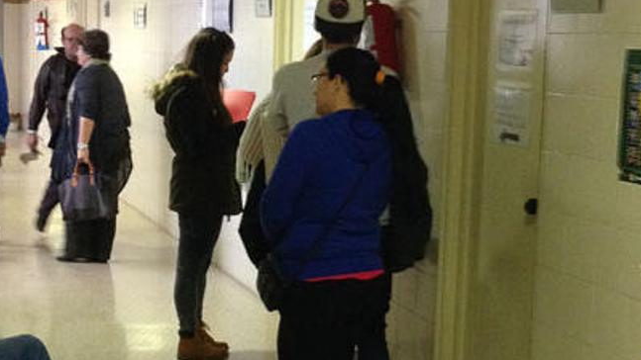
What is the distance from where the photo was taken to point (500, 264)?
351 centimetres

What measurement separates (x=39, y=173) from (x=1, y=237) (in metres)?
3.51

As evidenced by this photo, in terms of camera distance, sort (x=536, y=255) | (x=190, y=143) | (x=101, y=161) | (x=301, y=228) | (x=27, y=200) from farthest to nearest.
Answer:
(x=27, y=200) > (x=101, y=161) > (x=190, y=143) > (x=536, y=255) > (x=301, y=228)

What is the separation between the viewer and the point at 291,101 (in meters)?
3.42

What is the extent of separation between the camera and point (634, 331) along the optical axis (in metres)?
2.84

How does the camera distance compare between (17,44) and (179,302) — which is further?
(17,44)

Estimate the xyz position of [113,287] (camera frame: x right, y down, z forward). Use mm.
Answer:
(-1185, 615, 5759)

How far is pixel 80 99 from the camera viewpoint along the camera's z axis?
19.5 ft

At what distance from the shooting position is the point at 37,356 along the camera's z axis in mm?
2824

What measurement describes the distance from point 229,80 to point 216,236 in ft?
6.84

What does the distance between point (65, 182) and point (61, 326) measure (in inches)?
56.2

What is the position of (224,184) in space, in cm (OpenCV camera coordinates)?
(-41, 2, 427)

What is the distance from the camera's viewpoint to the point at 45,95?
22.7ft

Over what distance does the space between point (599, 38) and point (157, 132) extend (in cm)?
515

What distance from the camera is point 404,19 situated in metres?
3.90

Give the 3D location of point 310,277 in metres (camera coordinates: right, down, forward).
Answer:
(-0.03, 0.27, 2.81)

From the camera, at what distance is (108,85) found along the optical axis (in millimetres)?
6010

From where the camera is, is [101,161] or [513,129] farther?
[101,161]

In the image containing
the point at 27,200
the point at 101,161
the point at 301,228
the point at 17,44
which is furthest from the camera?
the point at 17,44

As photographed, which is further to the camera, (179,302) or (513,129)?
(179,302)

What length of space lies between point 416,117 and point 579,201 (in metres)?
0.92

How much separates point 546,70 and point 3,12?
13.1 m

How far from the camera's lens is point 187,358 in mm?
4416
